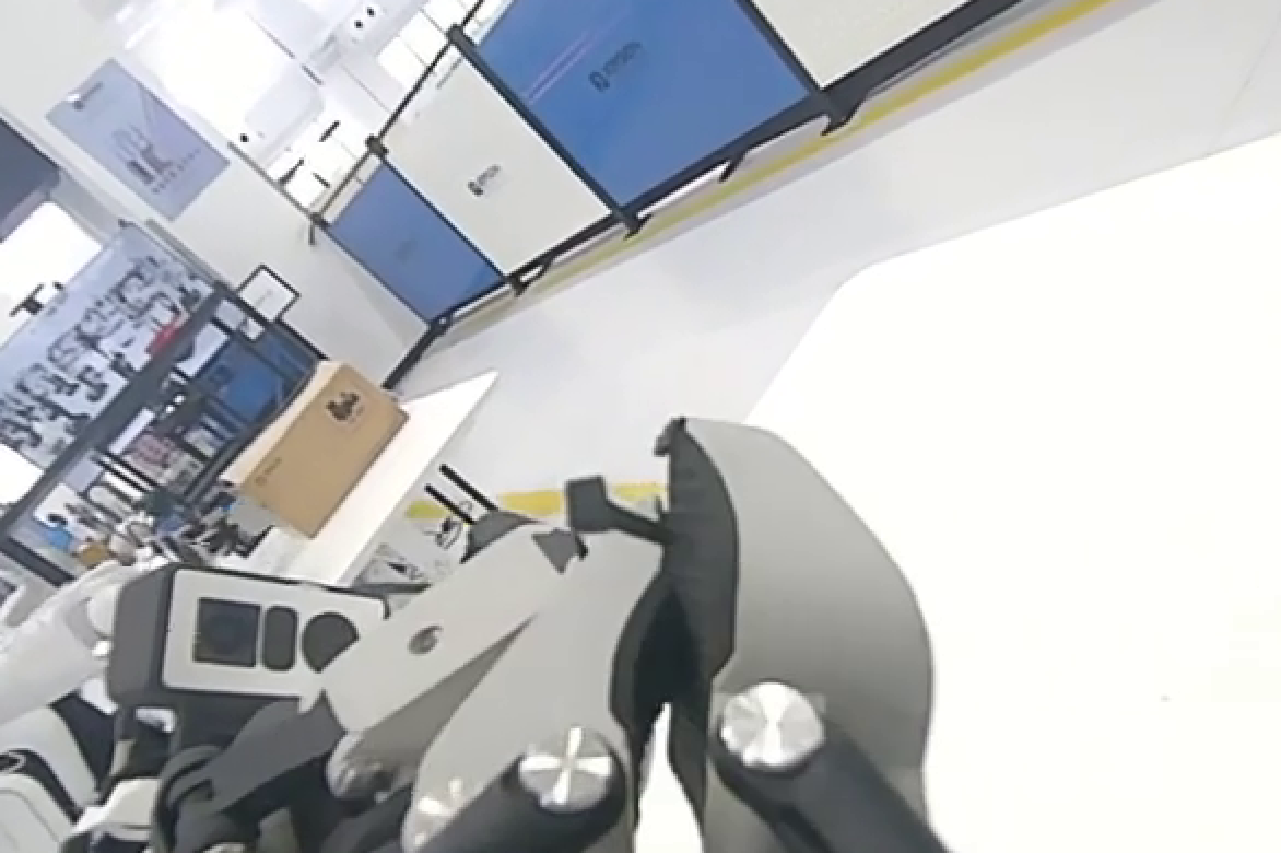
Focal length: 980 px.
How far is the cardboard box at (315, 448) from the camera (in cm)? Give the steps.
Real span ≈ 29.3 cm
Endpoints: (267, 508), (369, 382)
Apparent span = √((369 − 267)² + (508 − 382)²) = 162 px
Depth = focal length × real span ÷ apparent span = 980 × 29.3 ÷ 162 = 177.2 cm
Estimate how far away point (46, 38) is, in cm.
349.7
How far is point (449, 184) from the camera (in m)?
4.459
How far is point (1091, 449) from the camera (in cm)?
42.3
